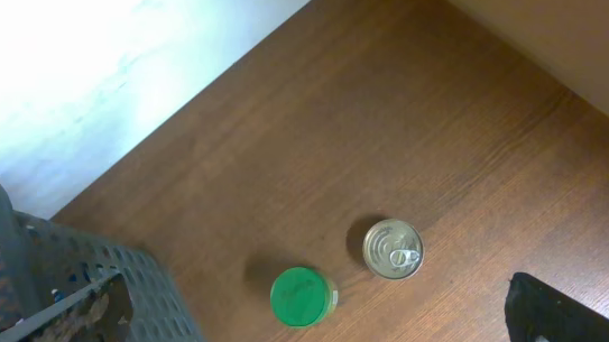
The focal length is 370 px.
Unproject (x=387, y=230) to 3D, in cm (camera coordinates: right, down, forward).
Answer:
(10.7, 7.6, 46.4)

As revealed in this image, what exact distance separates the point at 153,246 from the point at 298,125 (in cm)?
29.5

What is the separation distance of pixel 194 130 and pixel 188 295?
0.861 feet

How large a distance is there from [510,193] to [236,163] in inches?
15.75

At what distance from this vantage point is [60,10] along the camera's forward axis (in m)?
0.420

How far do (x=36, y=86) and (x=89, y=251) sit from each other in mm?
230

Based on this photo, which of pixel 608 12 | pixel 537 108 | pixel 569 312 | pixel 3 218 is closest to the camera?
pixel 569 312

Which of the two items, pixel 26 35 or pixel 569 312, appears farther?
pixel 26 35

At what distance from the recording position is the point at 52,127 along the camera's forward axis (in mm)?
524

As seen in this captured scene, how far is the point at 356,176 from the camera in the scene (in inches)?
20.78

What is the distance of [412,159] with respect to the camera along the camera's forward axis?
513 mm

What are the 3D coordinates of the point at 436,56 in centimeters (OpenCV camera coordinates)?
(20.6, -17.7, 54.8)

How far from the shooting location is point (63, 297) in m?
0.314

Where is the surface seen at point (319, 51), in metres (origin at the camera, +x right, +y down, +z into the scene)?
(0.025, -0.202, 0.605)

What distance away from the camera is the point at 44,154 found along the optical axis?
54.9cm

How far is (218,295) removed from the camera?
53.0 cm

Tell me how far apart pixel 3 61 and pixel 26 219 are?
0.211 metres

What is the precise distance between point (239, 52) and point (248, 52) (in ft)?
0.057

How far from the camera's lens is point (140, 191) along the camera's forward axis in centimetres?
61.4

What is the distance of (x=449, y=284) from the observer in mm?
457

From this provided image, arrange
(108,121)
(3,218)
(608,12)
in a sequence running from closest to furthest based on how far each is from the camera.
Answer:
(3,218) → (608,12) → (108,121)

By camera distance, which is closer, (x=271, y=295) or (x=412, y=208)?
(x=271, y=295)

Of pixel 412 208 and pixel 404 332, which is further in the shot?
pixel 412 208
